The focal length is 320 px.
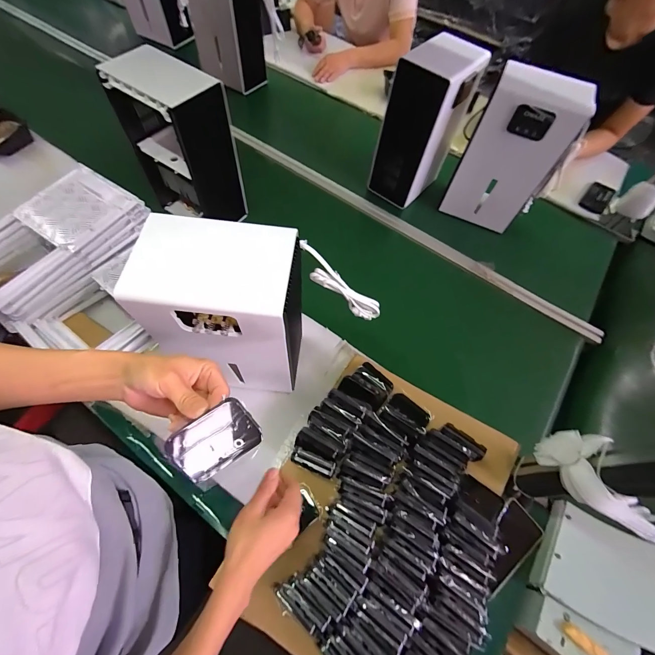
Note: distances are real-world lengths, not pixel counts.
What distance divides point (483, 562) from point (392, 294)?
694 mm

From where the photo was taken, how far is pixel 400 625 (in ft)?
1.513

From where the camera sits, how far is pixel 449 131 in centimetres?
90.8

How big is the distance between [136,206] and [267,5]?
1.016 meters

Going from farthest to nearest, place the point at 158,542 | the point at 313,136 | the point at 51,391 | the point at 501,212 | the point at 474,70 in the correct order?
1. the point at 313,136
2. the point at 501,212
3. the point at 474,70
4. the point at 158,542
5. the point at 51,391

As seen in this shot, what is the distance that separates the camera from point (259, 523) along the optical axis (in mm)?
397

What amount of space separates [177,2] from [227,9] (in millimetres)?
395

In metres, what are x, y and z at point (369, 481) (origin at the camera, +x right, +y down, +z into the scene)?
(0.074, 0.272, 0.558)

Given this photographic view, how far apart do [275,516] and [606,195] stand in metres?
1.351

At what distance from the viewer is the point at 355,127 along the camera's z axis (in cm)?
125.1

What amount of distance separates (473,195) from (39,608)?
3.590ft

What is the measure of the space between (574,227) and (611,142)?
16.23 inches

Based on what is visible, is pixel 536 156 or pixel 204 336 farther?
pixel 536 156

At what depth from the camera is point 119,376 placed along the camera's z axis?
1.149 ft

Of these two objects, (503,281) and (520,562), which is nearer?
(520,562)

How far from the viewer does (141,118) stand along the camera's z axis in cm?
75.3

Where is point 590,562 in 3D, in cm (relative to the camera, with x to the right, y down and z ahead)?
(48.4, 43.2, 58.0)

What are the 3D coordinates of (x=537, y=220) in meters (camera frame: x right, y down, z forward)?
(0.724, -0.368, 1.095)

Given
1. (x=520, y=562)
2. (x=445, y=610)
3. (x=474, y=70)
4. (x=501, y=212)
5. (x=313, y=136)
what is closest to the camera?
(x=445, y=610)

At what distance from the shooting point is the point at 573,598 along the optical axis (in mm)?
539

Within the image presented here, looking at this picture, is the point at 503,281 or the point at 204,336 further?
the point at 503,281

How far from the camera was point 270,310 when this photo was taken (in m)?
0.379

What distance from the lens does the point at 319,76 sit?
1319 mm
